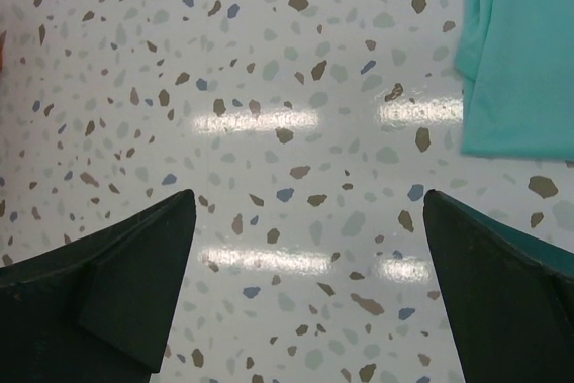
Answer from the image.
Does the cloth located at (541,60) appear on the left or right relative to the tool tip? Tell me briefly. My answer: right.
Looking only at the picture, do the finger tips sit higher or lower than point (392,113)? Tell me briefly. In the picture, the finger tips appear lower than point (392,113).
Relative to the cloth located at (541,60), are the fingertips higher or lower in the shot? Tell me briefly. In the shot, the fingertips appear lower than the cloth located at (541,60).
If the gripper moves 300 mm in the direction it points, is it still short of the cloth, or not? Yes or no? no
